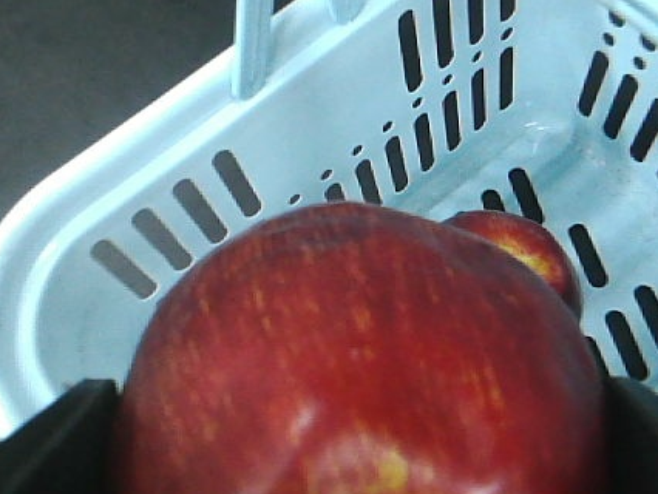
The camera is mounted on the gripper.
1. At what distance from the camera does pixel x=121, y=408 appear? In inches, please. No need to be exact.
4 inches
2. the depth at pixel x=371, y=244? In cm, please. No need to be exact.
11 centimetres
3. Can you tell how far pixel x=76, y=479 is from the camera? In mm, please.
101 millimetres
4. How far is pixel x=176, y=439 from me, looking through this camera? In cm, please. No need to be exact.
10 centimetres
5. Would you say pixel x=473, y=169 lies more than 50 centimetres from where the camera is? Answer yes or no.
no
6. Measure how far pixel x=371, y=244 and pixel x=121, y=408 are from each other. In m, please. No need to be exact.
0.04 metres
